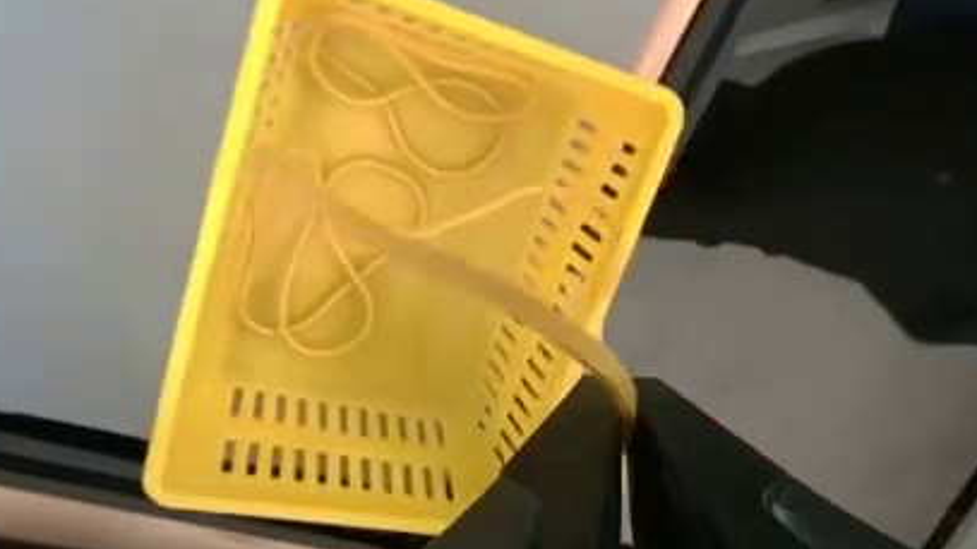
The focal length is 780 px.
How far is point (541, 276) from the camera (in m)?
0.26
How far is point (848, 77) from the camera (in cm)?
62.4
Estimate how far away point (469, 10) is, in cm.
24.4
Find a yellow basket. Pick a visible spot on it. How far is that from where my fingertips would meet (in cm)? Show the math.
Where the fingertips would meet: pixel (621, 416), depth ≈ 11.0 cm
Yellow basket: pixel (363, 389), depth ≈ 27.4 cm
Forward = object depth - fingertip depth = 27.4 - 11.0 = 16.4 cm
Right of the fingertips ≈ -7.6 cm
Down from the fingertips ≈ 1.9 cm
Distance = √(forward² + right² + down²) = √(16.4² + (-7.6)² + 1.9²) = 18.2 cm
